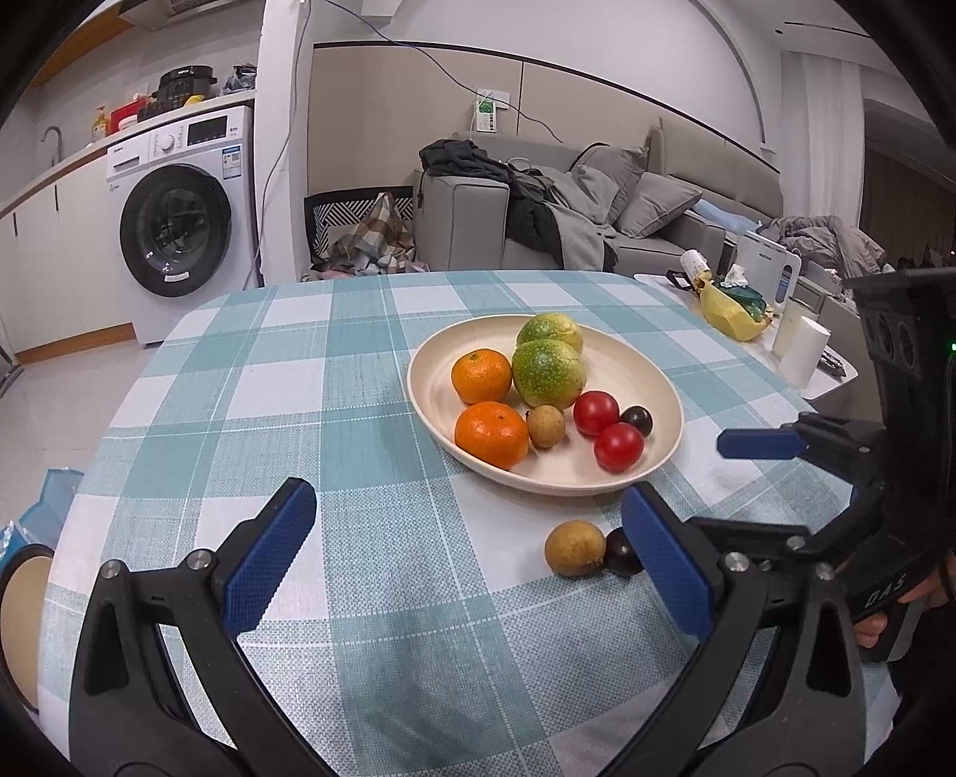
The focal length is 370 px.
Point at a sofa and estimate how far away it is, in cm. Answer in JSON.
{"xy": [461, 221], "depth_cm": 121.4}
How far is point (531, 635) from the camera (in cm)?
15.3
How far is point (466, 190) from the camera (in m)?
1.15
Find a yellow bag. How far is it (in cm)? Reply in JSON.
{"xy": [733, 308], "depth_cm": 70.2}
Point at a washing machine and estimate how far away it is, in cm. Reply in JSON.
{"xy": [180, 227], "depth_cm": 104.4}
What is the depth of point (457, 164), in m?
1.20
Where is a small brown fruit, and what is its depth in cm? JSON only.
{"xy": [546, 425], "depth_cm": 25.1}
